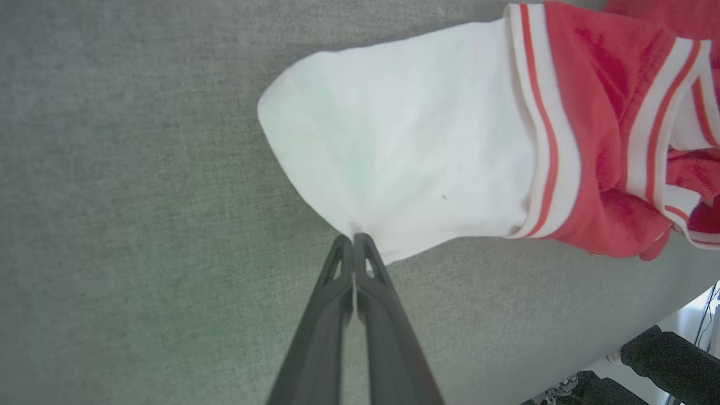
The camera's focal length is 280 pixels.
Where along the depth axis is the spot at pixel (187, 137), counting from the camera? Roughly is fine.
12 centimetres
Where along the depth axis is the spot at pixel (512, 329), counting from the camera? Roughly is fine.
19 centimetres
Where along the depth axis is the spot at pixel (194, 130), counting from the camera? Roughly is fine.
12 centimetres
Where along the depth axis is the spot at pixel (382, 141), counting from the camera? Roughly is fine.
12 centimetres
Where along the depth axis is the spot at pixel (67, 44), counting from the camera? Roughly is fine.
10 centimetres
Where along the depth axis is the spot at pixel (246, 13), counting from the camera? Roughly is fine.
12 centimetres
